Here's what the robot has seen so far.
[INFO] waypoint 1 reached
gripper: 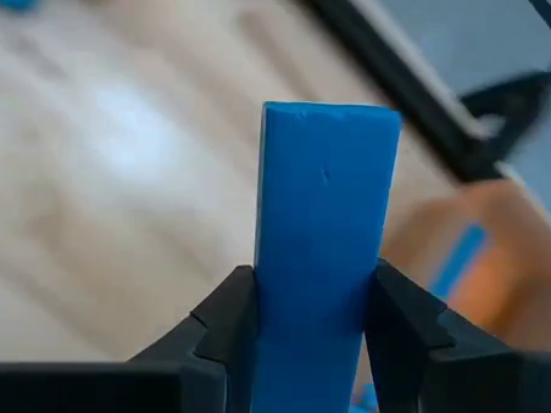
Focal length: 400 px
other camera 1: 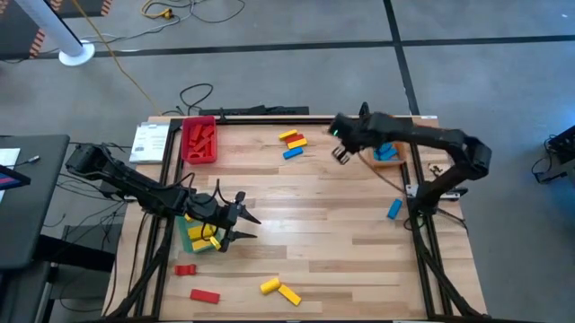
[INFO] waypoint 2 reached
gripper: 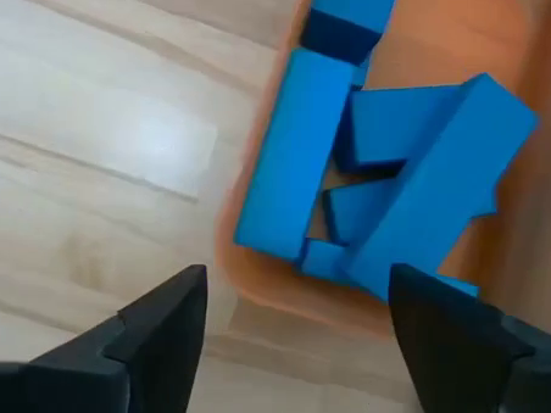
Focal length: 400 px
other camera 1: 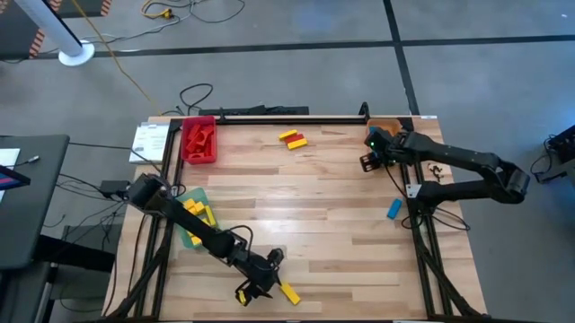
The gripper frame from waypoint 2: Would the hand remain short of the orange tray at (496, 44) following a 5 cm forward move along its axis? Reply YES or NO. YES.
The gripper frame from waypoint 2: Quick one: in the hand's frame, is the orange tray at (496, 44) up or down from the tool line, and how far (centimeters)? Moving 7 cm up aligns it.
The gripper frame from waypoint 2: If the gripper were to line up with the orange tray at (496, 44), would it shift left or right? For the orange tray at (496, 44), it's right.
